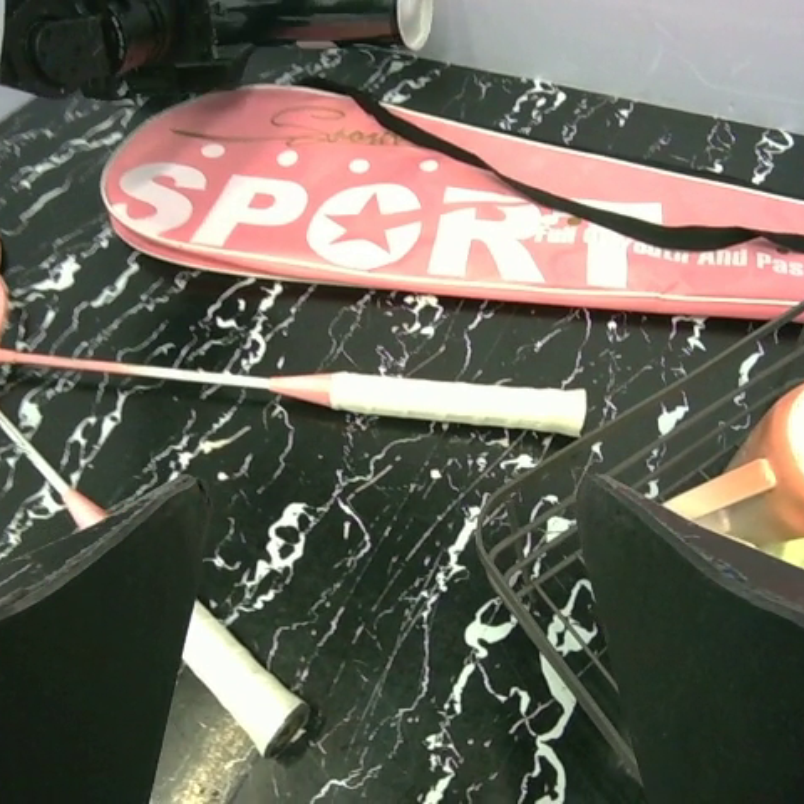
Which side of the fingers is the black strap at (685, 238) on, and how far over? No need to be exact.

Laterally, the black strap at (685, 238) lies away from the gripper tips by 215mm right.

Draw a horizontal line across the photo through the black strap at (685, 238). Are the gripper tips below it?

Yes.

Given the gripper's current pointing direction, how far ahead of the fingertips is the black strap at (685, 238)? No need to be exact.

For the fingertips to be even with the black strap at (685, 238), the arm must advance 322mm.

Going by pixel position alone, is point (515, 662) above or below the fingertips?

In the image, point (515, 662) is below the fingertips.

